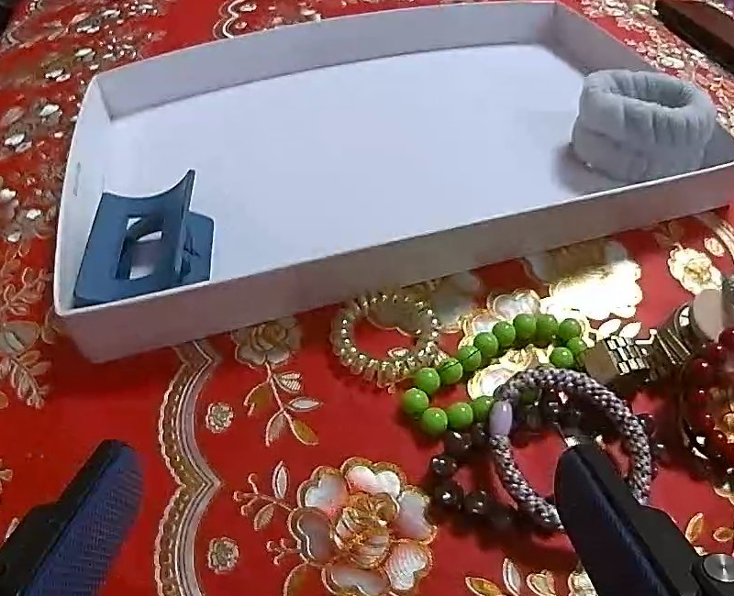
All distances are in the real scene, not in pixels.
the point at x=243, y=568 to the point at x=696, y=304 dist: 7.5 in.
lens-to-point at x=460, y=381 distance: 8.1 in.
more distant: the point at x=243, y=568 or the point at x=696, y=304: The point at x=696, y=304.
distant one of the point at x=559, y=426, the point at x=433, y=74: The point at x=433, y=74.
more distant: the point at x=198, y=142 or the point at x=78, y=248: The point at x=198, y=142.
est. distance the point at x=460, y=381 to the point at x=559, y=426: 1.6 in.
